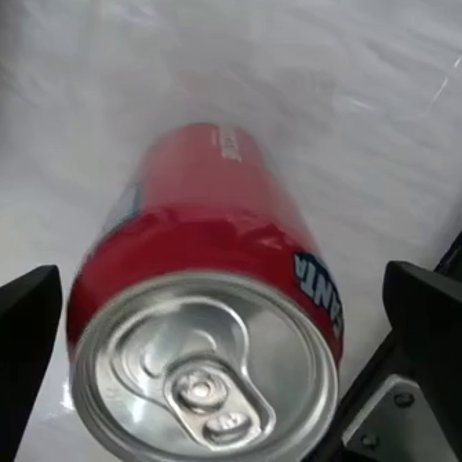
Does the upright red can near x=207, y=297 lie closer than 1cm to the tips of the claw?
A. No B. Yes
A. No

